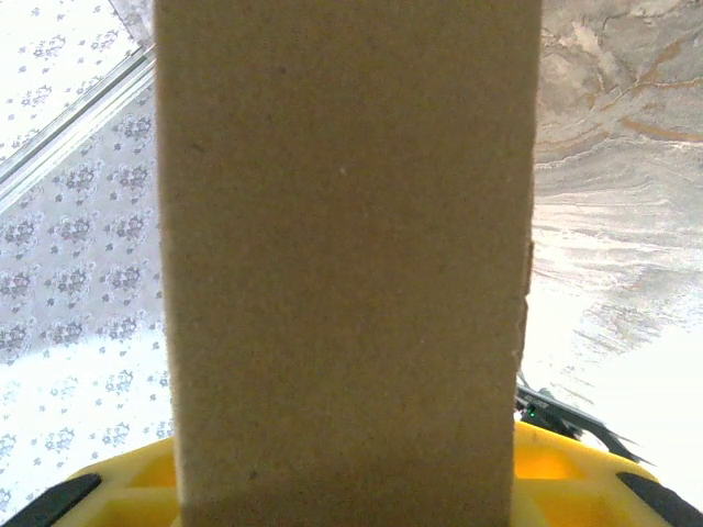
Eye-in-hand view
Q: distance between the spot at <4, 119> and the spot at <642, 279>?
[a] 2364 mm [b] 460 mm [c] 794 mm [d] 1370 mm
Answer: [c]
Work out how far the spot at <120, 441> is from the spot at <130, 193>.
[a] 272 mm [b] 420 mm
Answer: [b]
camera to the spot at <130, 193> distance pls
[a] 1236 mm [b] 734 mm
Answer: [b]
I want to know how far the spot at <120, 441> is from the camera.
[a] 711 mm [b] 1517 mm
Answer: [a]
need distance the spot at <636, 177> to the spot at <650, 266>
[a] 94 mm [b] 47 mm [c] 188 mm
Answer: [b]
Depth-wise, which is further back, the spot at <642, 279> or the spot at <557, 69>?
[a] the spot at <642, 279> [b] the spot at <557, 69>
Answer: [a]
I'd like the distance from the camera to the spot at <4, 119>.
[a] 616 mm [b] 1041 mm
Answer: [a]
